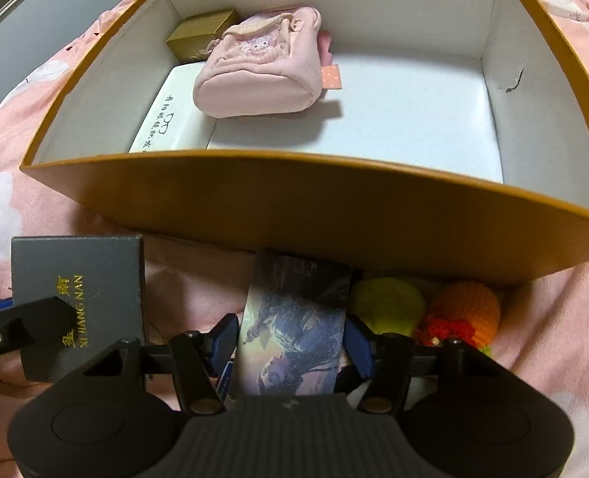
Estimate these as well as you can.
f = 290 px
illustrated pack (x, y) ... (293, 325)
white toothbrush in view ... No
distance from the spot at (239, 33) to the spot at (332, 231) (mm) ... 184
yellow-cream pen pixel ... Yellow-cream pen not visible
